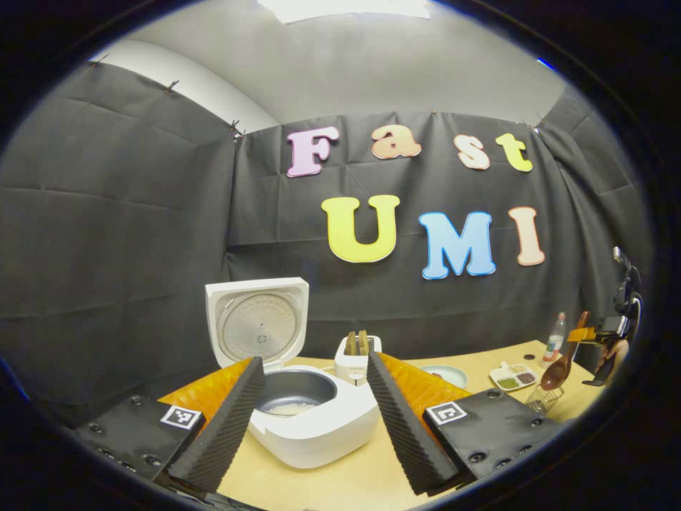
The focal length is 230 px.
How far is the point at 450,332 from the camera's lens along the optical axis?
0.877m

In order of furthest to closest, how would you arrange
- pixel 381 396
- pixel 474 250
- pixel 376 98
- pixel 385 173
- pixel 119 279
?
pixel 376 98, pixel 385 173, pixel 474 250, pixel 119 279, pixel 381 396

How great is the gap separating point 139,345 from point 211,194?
0.901 metres

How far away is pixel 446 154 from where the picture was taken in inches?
36.82

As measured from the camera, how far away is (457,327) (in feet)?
2.859

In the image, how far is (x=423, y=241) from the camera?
0.939 meters

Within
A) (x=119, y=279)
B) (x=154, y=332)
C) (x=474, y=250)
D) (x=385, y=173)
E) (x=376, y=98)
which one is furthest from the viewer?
(x=376, y=98)

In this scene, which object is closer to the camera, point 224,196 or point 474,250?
point 474,250

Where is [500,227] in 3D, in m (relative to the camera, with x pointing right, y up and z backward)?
(0.747, 0.146, -0.850)

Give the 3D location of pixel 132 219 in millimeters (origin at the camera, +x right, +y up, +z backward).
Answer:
(-758, 159, -562)

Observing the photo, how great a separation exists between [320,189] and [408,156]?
0.482 m

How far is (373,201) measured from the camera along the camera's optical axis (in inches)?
38.95

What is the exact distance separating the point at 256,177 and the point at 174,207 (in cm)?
51.8

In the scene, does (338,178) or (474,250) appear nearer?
(474,250)

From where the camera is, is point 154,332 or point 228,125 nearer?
point 154,332

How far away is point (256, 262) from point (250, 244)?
11.3 cm

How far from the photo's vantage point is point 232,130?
1175 millimetres

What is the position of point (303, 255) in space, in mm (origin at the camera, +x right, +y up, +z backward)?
(-170, -2, -1029)

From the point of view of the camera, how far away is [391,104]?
212.0 cm

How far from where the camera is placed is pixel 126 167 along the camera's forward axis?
502mm

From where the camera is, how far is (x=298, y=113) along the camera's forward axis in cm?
249.7

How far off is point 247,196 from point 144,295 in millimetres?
796

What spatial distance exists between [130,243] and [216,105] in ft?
6.709
